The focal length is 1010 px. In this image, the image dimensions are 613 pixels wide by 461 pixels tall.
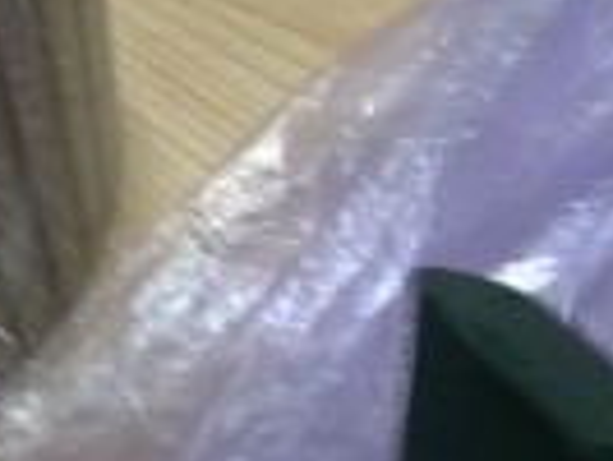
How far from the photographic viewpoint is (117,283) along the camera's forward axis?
0.192 meters

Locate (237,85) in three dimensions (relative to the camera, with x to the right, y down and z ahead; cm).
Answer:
(-1.5, -3.1, 21.8)

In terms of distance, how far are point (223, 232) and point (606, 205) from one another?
2.79 inches

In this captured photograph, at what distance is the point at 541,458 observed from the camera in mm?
78

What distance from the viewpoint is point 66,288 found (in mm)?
185

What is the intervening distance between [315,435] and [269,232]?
0.140 feet

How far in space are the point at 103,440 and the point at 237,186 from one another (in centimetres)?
5.9

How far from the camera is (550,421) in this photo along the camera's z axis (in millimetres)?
77

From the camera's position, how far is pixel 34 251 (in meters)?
0.168

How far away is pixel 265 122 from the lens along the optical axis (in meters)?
0.213

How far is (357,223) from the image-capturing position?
7.86 inches

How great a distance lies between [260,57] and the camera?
22.2 centimetres

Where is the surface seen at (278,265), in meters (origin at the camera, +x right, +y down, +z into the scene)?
(-0.006, 0.007, 0.194)

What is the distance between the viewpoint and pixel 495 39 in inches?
8.86

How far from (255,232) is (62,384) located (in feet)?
0.158

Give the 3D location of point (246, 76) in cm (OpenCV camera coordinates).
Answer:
(-1.4, -3.3, 22.0)
